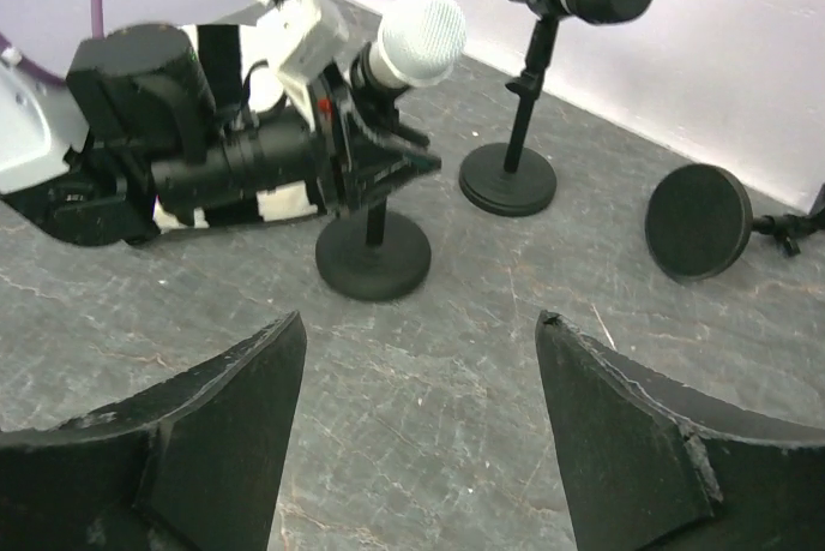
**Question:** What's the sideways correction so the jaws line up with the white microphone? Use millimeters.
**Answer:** left: 7

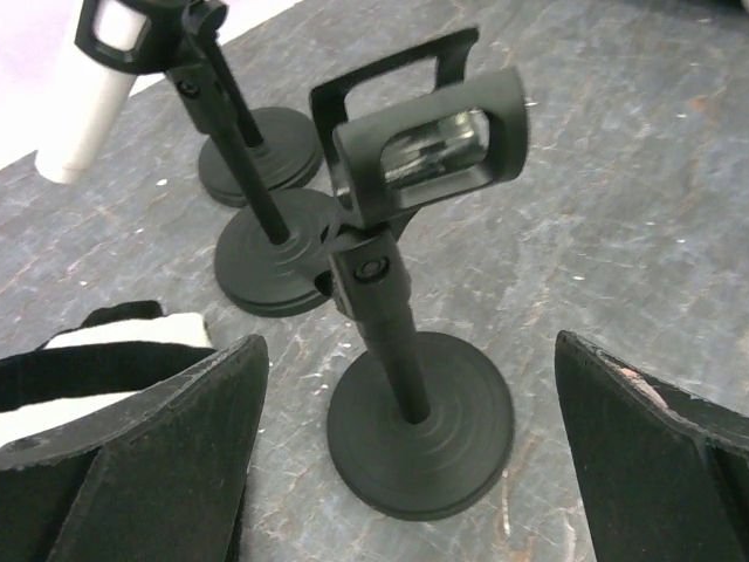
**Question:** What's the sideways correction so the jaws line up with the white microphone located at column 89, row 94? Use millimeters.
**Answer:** left: 159

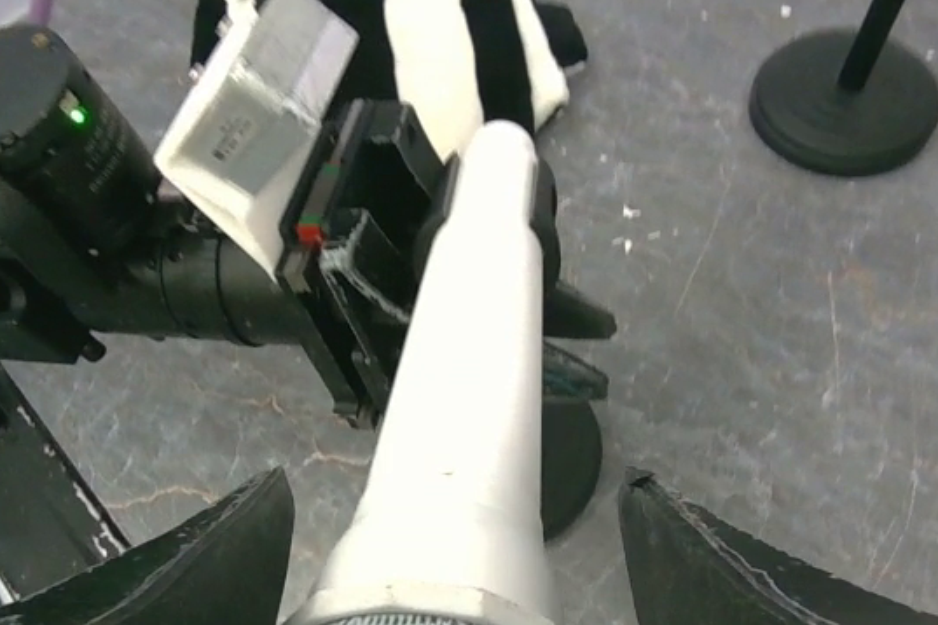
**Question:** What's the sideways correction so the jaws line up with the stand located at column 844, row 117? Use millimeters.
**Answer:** right: 234

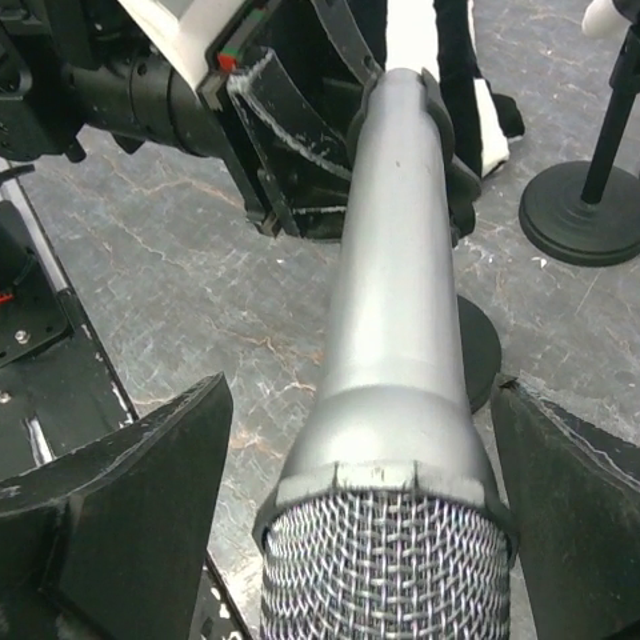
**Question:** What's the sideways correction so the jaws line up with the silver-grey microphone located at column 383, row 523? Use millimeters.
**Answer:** right: 4

